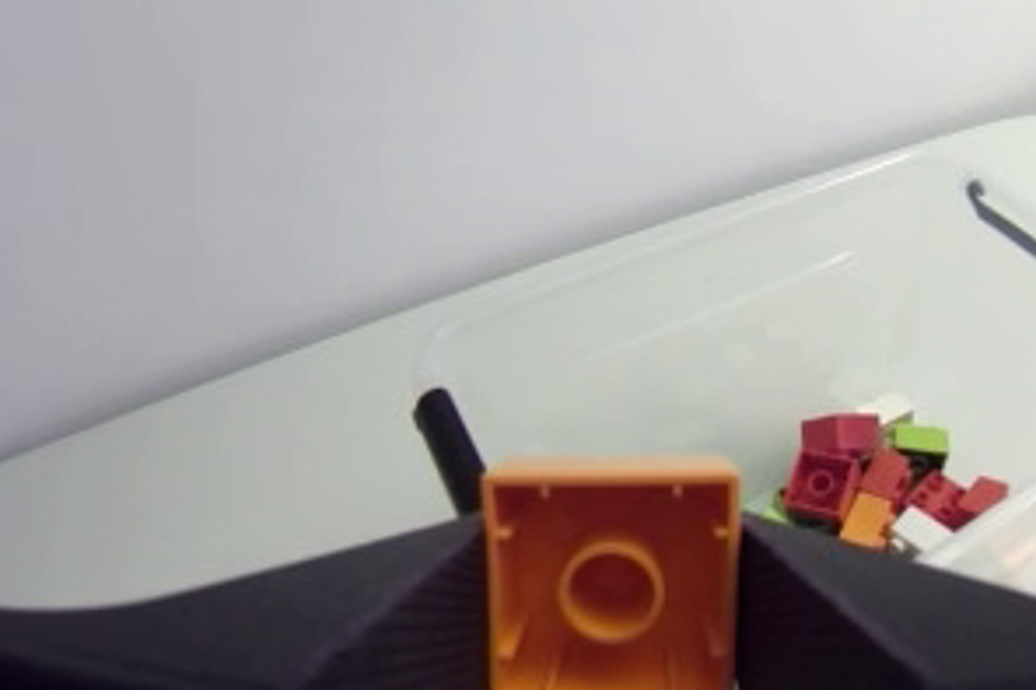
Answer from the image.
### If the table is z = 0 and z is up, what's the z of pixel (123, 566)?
It's 0.0 cm up.

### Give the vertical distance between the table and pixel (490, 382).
It's 14.9 cm up.

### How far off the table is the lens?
The camera is at 37.5 cm.

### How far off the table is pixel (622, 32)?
Its height is 16.9 cm.

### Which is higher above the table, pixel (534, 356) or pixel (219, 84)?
Pixel (219, 84) is higher.

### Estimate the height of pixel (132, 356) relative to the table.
Its height is 4.3 cm.

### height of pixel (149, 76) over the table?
Its height is 24.3 cm.

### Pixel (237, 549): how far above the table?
It's 0.0 cm up.

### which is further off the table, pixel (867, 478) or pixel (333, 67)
Pixel (333, 67) is higher.

